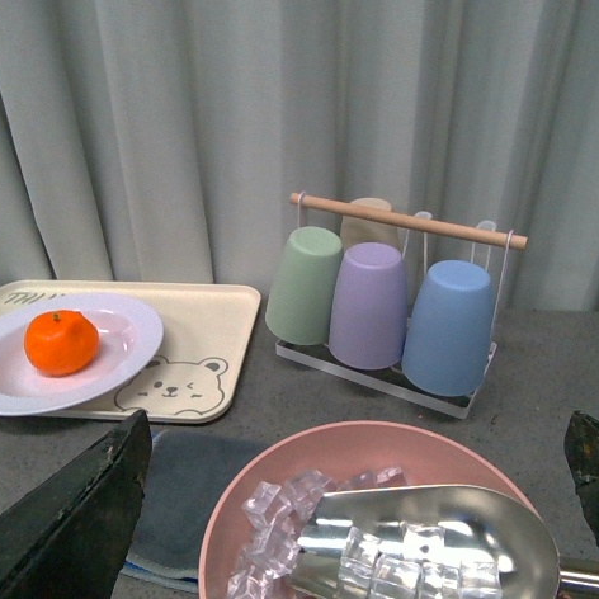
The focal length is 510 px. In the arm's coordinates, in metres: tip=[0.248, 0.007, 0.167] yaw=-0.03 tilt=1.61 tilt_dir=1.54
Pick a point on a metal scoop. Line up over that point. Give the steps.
Metal scoop: at (434, 545)
Spot straight below the gripper: below the picture
Error right in the picture: about 0.062 m
Error up in the picture: about 0.117 m
Picture right, in the arm's axes = (cos(yaw), sin(yaw)) = (cos(-0.03), sin(-0.03)) = (1.000, -0.030)
Picture up, in the arm's axes = (-sin(yaw), cos(yaw)) = (0.030, 1.000)
Move = error right * picture right + error up * picture up = 0.062 * (1.000, -0.030) + 0.117 * (0.030, 1.000) = (0.066, 0.115) m
Goal = tip + move = (0.248, 0.007) + (0.066, 0.115) = (0.314, 0.122) m
Distance to move = sqrt(0.066^2 + 0.115^2) = 0.133 m
Already lined up (within 0.02 m)? 0.133 >= 0.02, so no
